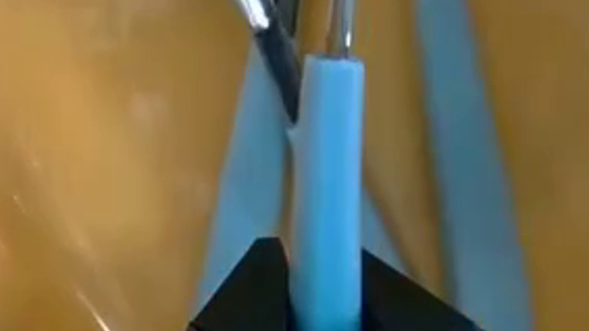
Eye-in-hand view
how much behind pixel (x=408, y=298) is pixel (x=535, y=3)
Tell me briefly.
Approximately 1.3 inches.
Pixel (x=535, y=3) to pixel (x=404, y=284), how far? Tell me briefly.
Around 2.3 inches.
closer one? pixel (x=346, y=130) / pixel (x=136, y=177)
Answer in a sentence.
Pixel (x=346, y=130) is closest.
